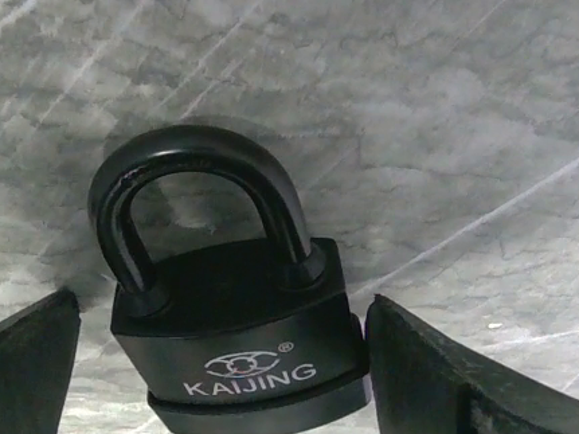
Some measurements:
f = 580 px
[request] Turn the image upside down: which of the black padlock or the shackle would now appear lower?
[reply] the shackle
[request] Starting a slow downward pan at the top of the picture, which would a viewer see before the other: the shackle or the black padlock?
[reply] the shackle
